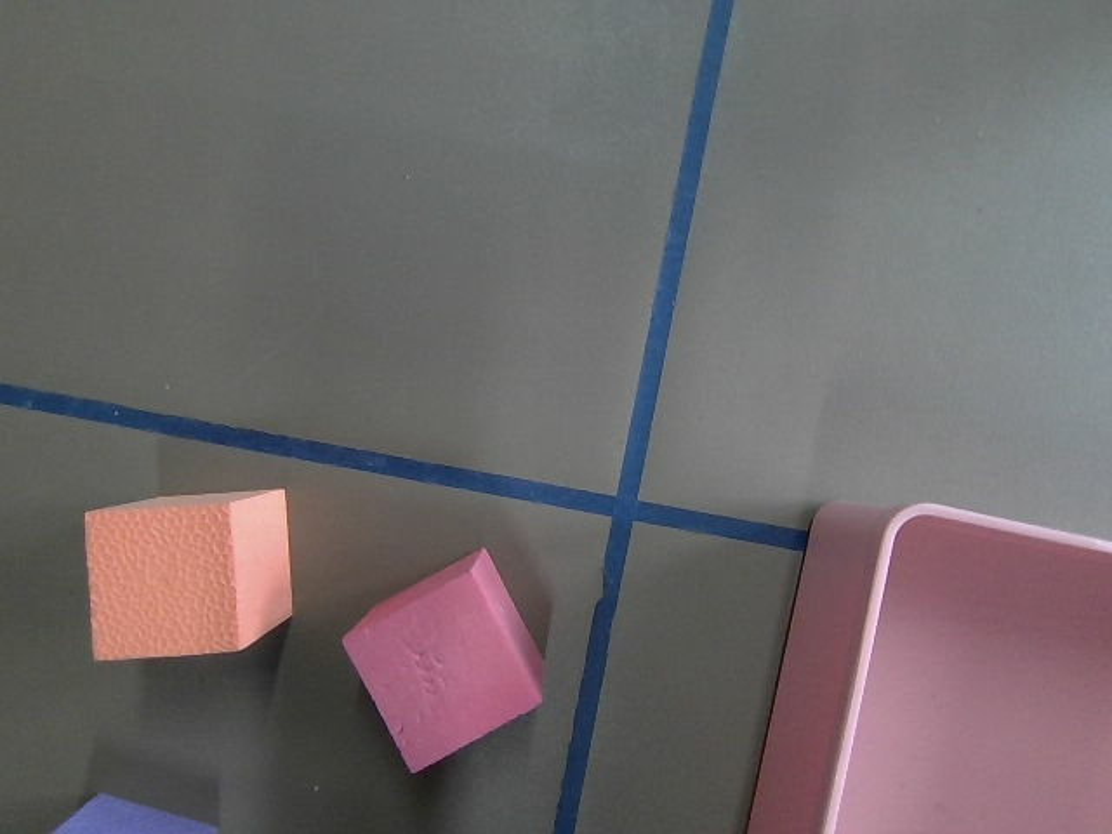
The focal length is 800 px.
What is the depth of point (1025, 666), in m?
0.377
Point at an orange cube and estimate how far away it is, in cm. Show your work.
Position in the image: (186, 569)
Opposite edges: (88, 581), (289, 569)
Apparent size = √((289 − 88)² + (581 − 569)²) = 201 px
Physical size ≈ 8.2 cm
Distance from the camera = focal length × physical size ÷ apparent size = 800 × 8.2 ÷ 201 = 32.6 cm
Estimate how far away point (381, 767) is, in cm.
38.1
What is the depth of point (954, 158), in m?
0.378
